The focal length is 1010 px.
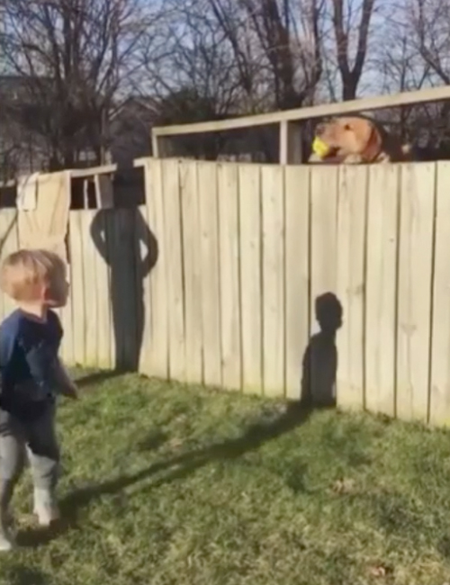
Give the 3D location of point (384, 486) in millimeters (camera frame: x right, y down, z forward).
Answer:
(740, 898, 4695)

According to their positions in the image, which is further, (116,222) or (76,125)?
(76,125)

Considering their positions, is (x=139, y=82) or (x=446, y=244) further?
(x=139, y=82)

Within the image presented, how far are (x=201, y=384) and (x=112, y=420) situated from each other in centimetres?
89

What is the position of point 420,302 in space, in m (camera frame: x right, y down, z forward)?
(1.06, 0.06, 5.46)

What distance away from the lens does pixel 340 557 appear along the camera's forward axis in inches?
158

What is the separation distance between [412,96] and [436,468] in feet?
6.83

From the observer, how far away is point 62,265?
4496 millimetres

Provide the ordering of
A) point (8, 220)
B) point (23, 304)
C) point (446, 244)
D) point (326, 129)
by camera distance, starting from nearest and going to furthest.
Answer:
1. point (23, 304)
2. point (446, 244)
3. point (326, 129)
4. point (8, 220)

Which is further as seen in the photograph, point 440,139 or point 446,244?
point 440,139

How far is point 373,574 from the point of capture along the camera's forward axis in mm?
3855

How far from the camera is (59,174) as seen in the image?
289 inches

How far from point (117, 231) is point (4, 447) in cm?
284

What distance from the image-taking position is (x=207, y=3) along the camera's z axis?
15516 mm

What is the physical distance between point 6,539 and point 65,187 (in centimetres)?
349

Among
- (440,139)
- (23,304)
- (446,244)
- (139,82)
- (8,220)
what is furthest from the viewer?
(139,82)

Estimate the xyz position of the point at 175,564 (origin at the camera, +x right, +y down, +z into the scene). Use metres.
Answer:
(-0.20, 1.08, 4.04)

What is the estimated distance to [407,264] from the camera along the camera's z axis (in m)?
5.49

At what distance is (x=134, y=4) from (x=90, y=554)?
11856mm

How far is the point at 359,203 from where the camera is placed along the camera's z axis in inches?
222

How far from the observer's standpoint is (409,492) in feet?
15.0

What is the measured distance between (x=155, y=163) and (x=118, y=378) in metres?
1.49

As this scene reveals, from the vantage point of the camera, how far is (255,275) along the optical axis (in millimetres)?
6215
